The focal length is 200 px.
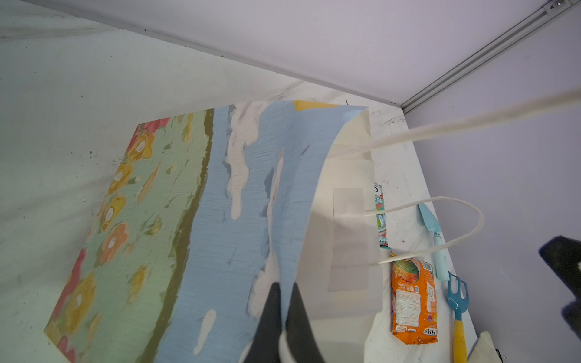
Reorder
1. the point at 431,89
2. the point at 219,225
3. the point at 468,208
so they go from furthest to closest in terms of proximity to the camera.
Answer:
the point at 431,89, the point at 468,208, the point at 219,225

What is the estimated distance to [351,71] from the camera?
57.1 centimetres

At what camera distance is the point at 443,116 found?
0.675m

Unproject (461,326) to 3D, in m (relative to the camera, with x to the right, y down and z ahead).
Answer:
(0.429, 0.339, 0.497)

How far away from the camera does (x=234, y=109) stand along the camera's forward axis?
0.168 meters

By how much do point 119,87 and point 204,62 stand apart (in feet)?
0.504

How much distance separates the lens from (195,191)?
0.154m

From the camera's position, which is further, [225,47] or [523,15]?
[523,15]

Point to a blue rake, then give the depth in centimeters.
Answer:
(457,301), 51.8 centimeters

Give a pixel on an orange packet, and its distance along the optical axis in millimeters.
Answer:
(413, 298), 433 millimeters

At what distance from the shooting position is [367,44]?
1.630 ft

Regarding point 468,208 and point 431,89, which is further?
point 431,89

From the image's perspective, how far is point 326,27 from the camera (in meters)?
0.440

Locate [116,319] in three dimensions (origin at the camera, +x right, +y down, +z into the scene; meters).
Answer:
(-0.113, 0.088, 0.136)

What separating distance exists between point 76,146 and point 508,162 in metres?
0.917

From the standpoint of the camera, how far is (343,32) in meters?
0.456

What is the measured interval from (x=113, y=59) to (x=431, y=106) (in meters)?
0.871

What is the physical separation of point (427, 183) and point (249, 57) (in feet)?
2.268

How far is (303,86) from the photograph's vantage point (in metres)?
0.520
